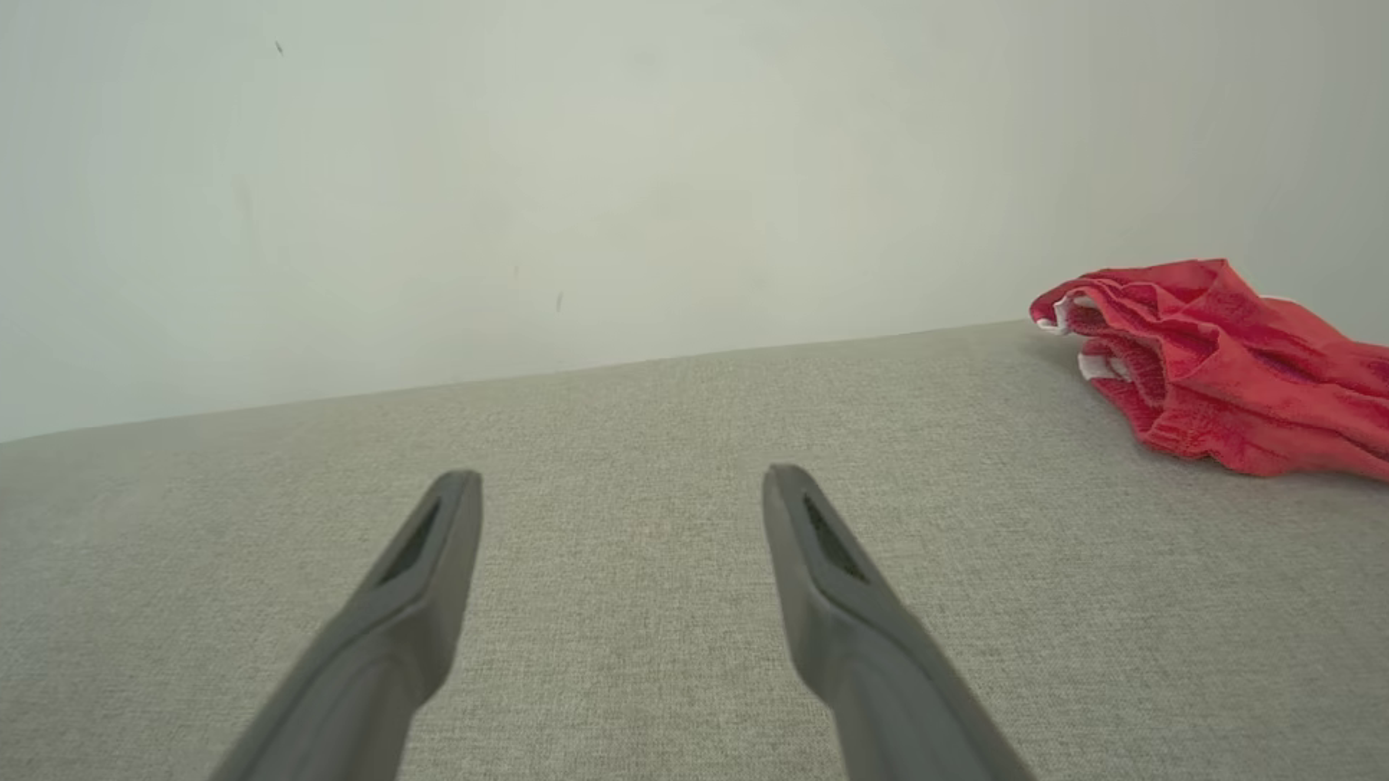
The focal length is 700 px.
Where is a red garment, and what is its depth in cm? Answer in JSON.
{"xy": [1250, 380], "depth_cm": 26.1}
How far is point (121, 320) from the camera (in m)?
0.698
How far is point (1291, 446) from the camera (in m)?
0.262
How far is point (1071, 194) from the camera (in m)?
0.560
